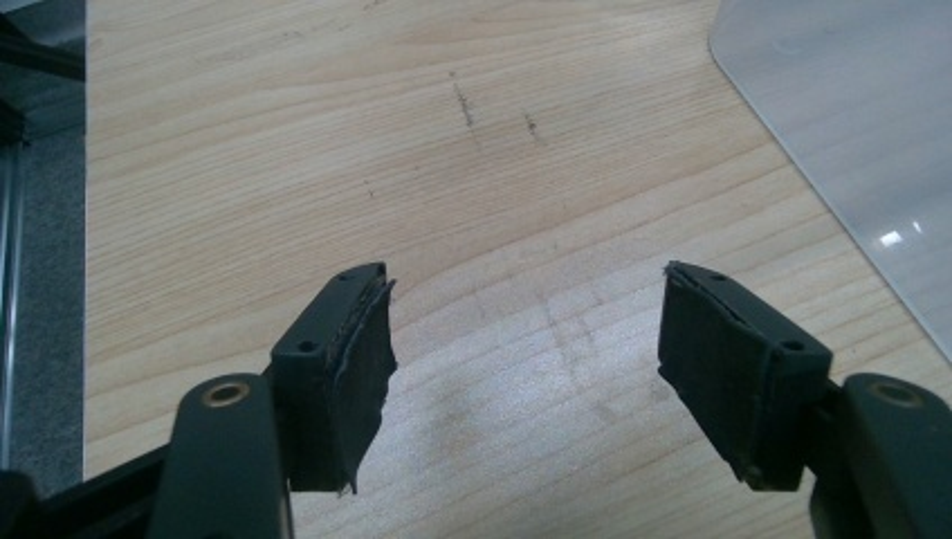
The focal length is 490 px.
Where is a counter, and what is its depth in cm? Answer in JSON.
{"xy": [279, 147], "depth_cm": 18.6}
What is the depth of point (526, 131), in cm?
17.8
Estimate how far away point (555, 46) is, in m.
0.194
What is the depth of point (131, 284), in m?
0.167
